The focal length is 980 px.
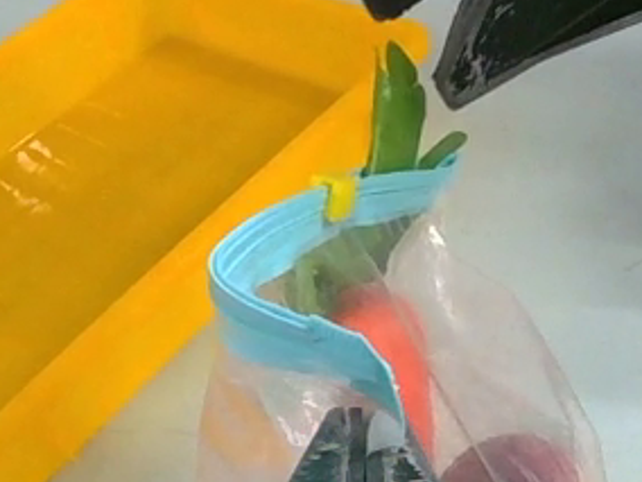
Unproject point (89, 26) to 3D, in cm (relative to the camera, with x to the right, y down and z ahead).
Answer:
(-15.5, -14.3, 67.7)

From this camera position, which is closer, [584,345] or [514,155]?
[584,345]

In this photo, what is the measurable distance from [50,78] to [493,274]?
0.336 meters

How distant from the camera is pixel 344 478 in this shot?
0.111 metres

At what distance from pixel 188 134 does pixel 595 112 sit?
25.6cm

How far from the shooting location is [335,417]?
0.137 m

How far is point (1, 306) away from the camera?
55.2 cm

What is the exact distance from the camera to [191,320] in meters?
0.502

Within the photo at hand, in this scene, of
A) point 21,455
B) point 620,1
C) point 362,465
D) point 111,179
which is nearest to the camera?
point 362,465

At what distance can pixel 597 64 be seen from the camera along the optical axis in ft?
2.047

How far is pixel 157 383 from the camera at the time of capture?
49.7 cm

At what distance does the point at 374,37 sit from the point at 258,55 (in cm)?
10.5

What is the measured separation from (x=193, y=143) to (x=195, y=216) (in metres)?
0.070

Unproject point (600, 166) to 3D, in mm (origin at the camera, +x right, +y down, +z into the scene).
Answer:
(160, -42, 553)

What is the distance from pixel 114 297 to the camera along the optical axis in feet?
1.779

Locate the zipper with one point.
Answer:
(308, 329)

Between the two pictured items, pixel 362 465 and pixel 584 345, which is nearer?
pixel 362 465

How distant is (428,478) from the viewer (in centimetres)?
11.1
